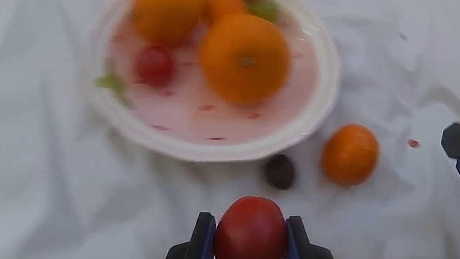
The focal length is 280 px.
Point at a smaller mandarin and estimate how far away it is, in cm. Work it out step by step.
Location: (351, 150)
Edges: (328, 178), (373, 133)
Size in pixels = sqrt((373 - 328)**2 + (178 - 133)**2) = 64 px
Actual size ~ 4.4 cm
Distance from the camera = focal length * actual size / size in pixels = 280 * 4.4 / 64 = 19.2 cm
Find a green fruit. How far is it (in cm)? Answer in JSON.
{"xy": [263, 8], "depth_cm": 21.6}
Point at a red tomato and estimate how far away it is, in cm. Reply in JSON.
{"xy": [250, 239], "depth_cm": 10.9}
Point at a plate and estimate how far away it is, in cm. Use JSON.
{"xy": [179, 120], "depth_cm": 19.0}
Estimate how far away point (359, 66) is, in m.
0.237
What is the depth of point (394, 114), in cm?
23.1
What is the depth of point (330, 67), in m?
0.210
